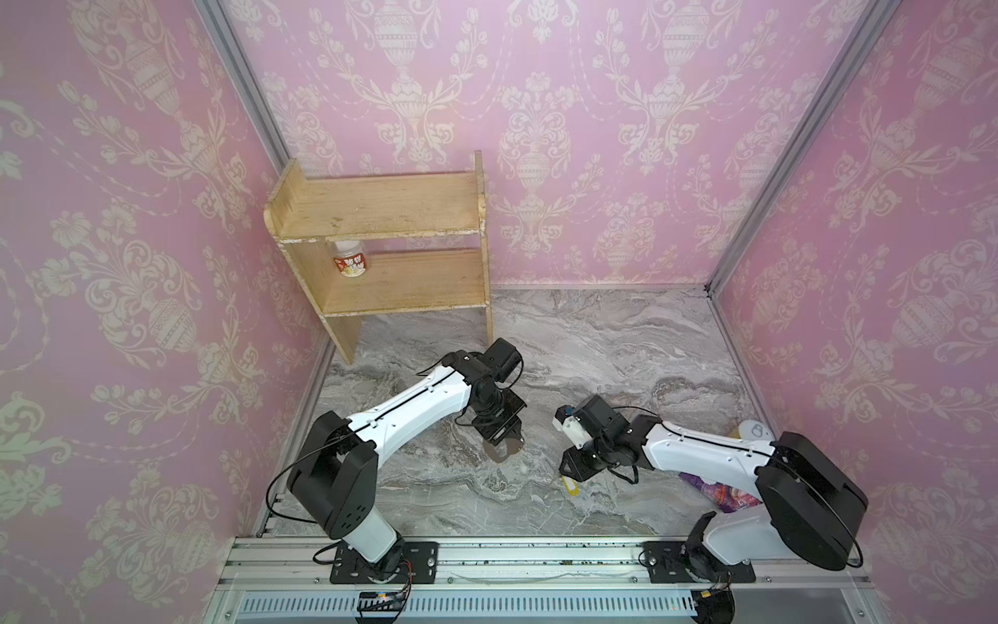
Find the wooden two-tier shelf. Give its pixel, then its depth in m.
(392, 283), 0.955 m
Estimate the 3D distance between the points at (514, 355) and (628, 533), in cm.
44.2
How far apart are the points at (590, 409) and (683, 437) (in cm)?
16.6
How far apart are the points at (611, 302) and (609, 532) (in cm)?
65.5
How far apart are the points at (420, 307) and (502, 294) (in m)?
0.379
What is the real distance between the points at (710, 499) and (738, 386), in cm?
33.0
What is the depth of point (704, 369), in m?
1.035
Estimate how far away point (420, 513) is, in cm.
81.1
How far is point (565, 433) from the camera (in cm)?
80.0
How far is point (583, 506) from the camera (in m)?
0.816
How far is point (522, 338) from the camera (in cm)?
110.6
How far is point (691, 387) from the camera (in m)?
0.999
